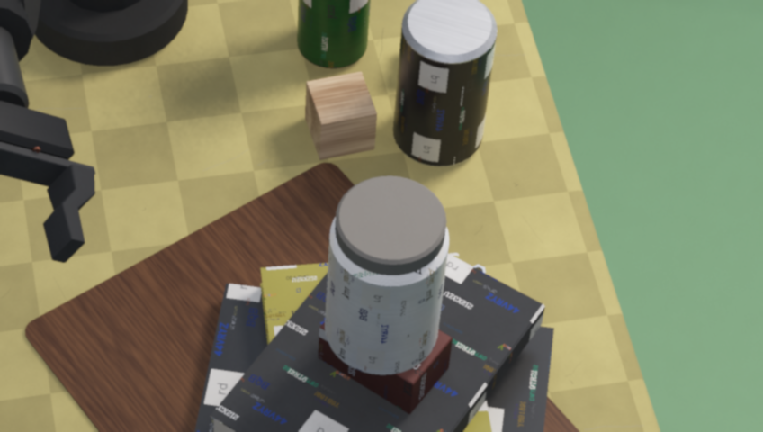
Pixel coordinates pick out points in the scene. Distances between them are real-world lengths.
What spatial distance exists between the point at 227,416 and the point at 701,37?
144.8cm

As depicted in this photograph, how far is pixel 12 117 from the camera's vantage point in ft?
4.394

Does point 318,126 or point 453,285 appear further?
point 318,126

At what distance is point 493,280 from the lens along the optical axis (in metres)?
1.541

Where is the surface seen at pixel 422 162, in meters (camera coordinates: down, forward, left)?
(-0.039, 1.664, -0.030)

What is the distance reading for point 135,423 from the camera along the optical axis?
59.94 inches

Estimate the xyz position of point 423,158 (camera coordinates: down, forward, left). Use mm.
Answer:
(-41, 1660, -30)

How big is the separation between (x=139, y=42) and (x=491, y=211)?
0.289 m

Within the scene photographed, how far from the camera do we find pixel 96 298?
1582 millimetres

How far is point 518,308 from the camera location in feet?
5.012

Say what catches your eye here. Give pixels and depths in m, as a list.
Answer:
- can (444,80): 1.589 m

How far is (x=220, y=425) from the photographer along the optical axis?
1.470 m

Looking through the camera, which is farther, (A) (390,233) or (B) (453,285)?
(B) (453,285)

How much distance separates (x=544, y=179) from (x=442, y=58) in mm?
146

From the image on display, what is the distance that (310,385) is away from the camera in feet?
4.863

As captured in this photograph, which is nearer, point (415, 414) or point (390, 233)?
point (390, 233)

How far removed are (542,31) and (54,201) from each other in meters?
1.488

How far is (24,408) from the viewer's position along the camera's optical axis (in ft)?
5.011
